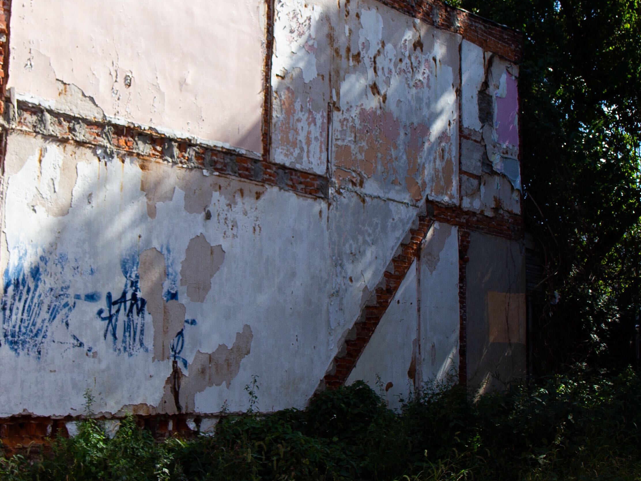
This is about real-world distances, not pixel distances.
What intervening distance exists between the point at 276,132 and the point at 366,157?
189 centimetres

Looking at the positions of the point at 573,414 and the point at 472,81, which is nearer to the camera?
the point at 573,414

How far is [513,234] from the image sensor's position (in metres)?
16.5

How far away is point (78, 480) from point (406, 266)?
677cm

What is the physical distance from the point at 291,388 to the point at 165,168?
3.27 metres

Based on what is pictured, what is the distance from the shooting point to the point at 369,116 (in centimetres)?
1359

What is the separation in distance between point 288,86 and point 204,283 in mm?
2978

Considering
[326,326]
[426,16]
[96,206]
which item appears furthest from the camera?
[426,16]

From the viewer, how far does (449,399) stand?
11.5m

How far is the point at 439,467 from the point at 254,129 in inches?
182

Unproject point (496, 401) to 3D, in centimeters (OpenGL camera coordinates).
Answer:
(197, -179, -1112)

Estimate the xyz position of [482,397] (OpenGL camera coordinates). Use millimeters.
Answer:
(1878, -1803, -11460)

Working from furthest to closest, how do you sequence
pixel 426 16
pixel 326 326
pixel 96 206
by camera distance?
pixel 426 16 > pixel 326 326 > pixel 96 206

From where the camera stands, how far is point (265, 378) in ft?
38.0

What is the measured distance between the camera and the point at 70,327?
9.31 m

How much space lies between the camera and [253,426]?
9.94 metres

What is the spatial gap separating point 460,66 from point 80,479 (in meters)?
9.68

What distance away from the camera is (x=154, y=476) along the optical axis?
857 cm

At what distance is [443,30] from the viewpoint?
15.2m

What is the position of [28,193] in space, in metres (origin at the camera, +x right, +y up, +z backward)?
(-2.74, 0.44, -9.00)

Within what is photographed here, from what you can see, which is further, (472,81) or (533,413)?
(472,81)

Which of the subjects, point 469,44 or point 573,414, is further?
point 469,44

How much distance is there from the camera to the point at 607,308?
1693 cm
